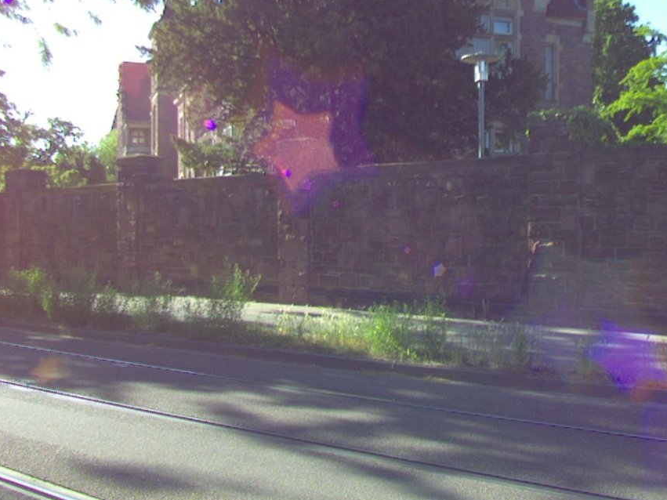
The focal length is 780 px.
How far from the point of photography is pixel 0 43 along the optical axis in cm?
2036

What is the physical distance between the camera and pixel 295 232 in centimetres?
1343

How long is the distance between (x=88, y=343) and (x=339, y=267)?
163 inches

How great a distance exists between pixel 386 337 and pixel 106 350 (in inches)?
150

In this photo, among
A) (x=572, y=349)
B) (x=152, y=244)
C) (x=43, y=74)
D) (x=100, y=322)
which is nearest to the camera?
(x=572, y=349)

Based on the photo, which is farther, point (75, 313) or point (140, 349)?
point (75, 313)

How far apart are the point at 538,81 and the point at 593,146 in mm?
9670

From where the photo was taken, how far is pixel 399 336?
8622 mm

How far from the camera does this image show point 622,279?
9.83m

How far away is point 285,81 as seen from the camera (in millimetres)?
18182

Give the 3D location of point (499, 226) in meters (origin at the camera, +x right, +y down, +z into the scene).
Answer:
(2.35, -0.32, 10.94)

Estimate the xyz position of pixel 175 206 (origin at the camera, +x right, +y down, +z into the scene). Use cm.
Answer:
(-311, -84, 1560)

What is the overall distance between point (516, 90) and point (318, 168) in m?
7.86

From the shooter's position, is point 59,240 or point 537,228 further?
point 59,240

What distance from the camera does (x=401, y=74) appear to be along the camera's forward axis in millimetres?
16732

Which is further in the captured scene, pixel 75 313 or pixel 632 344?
pixel 75 313

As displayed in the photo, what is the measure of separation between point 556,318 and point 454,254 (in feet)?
6.08

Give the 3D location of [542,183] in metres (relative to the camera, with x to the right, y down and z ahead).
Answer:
(2.82, -0.86, 10.40)

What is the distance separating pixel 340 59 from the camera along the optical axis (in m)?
16.9

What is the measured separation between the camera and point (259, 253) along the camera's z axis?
14118 mm

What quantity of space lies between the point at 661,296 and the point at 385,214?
4.36 metres

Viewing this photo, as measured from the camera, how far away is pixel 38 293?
42.6 feet

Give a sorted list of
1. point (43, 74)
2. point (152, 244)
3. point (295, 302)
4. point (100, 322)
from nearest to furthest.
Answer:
point (100, 322) < point (295, 302) < point (152, 244) < point (43, 74)
